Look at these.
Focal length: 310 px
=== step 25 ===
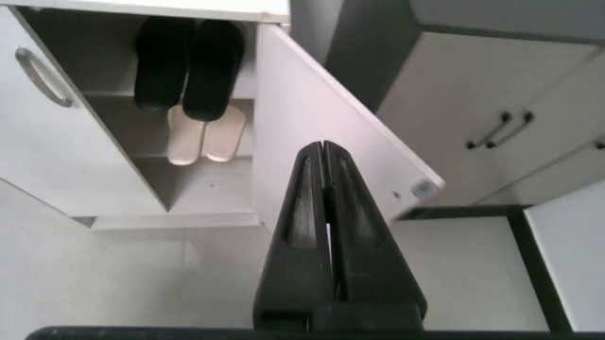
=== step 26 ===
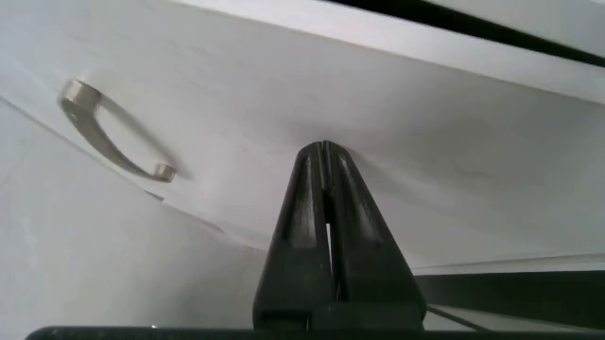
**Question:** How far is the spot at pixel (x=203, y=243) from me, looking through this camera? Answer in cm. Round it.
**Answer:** 89 cm

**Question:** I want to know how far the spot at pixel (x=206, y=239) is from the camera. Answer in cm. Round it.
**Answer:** 89 cm

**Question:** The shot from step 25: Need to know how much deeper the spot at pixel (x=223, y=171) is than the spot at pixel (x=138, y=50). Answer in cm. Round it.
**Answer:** 50 cm

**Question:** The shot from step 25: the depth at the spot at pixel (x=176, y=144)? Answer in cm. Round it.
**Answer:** 77 cm

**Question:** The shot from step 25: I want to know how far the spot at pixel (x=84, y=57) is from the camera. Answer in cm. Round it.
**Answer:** 55 cm

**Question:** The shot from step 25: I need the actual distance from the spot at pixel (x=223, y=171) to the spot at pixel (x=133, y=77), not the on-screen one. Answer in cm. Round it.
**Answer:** 51 cm

